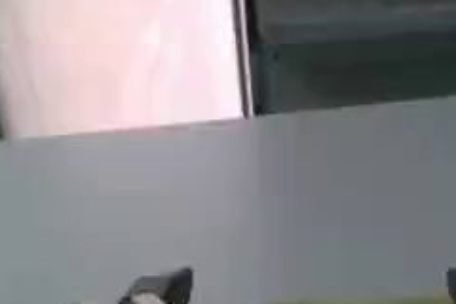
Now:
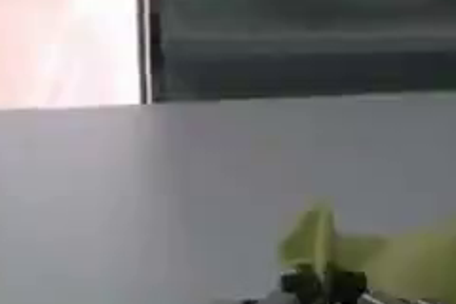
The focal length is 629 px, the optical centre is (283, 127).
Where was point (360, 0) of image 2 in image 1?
out of view
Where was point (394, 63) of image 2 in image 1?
out of view
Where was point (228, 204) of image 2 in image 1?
[355, 257]
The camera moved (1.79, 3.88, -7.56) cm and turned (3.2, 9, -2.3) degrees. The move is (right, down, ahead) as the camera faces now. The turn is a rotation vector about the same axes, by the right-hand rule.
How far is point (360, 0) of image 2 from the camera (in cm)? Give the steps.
Match in image 1: out of view, so can't triangulate
Depth by eye ~ 145.2 cm
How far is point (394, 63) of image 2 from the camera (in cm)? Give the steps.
Match in image 1: out of view, so can't triangulate
Depth by eye ~ 159.0 cm
